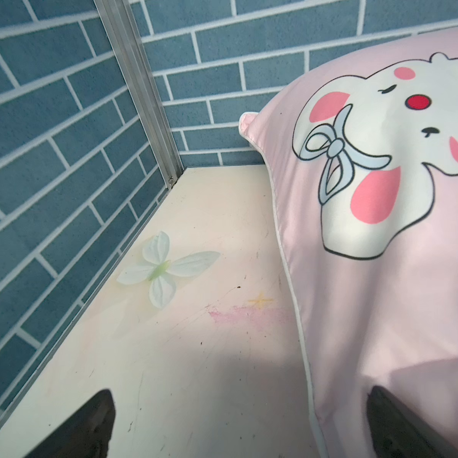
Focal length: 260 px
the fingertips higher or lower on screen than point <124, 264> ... lower
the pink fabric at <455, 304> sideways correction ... right by 7.3 cm
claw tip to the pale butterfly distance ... 24.0 cm
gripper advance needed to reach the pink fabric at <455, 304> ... 0.6 cm
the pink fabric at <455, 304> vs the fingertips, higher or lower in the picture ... higher
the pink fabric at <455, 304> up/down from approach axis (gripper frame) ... up by 3.1 cm
